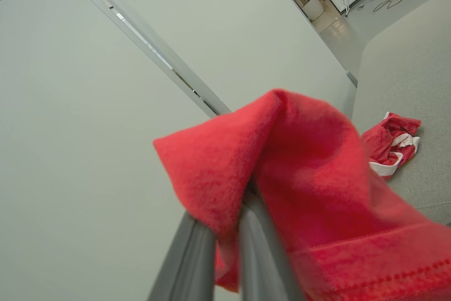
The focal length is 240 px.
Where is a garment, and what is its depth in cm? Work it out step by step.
Pixel: (389, 140)
Endpoints: (377, 124), (409, 159)
Apparent size = sqrt((409 - 377)^2 + (159 - 124)^2) = 47 px
True size: about 9.8 cm
Depth = focal length * true size / apparent size = 240 * 9.8 / 47 = 50.0 cm
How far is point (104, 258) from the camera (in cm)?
47.4
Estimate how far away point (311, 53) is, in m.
1.210
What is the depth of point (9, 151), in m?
0.432
